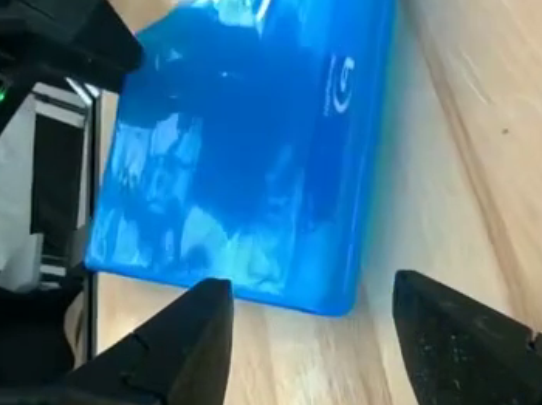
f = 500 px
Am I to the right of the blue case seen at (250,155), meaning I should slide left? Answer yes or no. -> yes
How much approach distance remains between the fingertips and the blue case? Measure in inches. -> 3.3
